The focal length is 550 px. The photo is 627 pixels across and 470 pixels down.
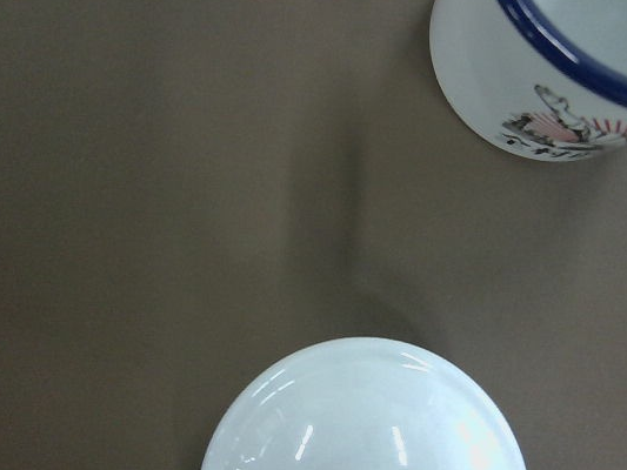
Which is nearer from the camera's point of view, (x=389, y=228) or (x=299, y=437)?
(x=299, y=437)

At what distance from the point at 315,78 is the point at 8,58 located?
4.84 inches

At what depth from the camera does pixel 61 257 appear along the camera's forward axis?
0.217 meters

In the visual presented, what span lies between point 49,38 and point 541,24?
18.8cm

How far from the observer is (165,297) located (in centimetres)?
21.4

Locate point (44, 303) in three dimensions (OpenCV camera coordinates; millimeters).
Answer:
(-105, 27, 216)

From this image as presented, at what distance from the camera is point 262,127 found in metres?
0.214

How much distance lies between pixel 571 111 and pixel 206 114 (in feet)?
0.438

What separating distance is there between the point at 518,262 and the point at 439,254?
3.0 centimetres

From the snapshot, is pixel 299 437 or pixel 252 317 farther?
pixel 252 317

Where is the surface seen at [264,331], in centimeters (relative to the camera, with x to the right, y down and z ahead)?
(-1.9, 3.7, 21.1)

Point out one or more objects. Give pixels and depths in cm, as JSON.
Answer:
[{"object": "cup", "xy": [579, 52], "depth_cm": 12.2}, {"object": "lid", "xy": [362, 428], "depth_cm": 16.6}]

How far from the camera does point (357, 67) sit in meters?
0.212

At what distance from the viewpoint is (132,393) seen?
213mm

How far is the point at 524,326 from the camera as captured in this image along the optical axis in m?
0.207

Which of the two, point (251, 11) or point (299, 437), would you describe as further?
point (251, 11)

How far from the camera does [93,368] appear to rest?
214mm

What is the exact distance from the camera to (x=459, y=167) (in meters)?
0.209
